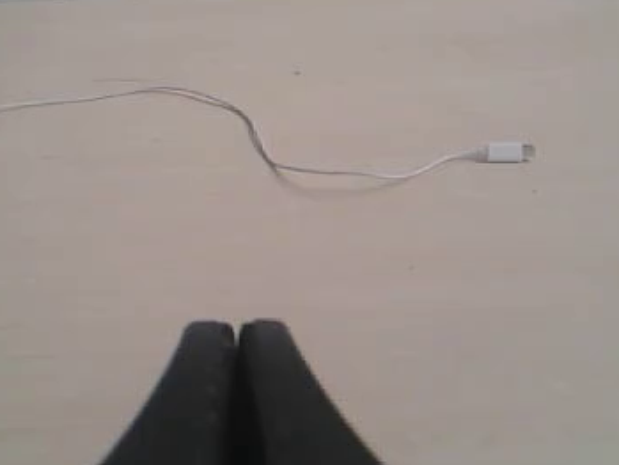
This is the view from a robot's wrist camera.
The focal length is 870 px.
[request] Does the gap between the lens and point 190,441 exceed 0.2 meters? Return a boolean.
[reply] False
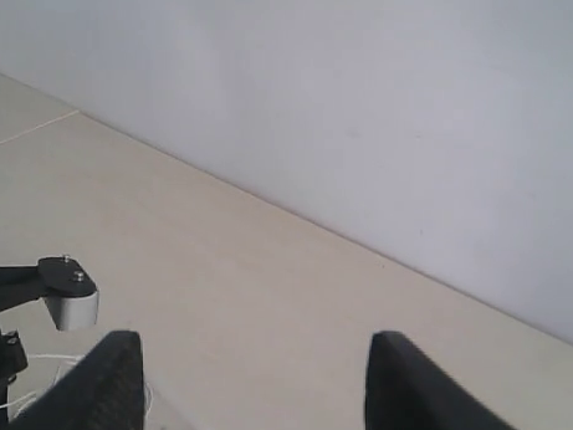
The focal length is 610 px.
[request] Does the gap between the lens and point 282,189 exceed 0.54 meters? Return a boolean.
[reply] True
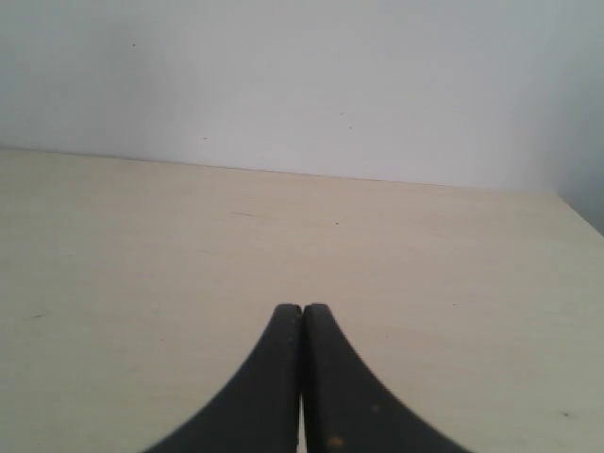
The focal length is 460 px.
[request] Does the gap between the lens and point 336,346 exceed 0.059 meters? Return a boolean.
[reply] True
